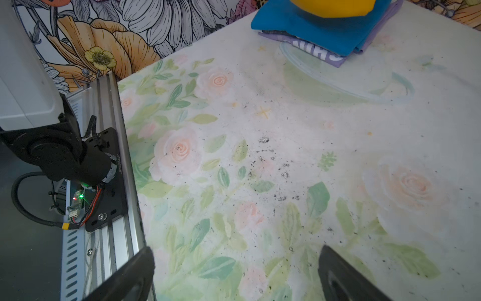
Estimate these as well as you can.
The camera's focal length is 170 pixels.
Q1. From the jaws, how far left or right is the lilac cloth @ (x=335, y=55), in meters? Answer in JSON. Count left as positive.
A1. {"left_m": -0.205}

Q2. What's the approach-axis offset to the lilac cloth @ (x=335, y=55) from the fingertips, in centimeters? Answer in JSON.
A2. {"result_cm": 32.4}

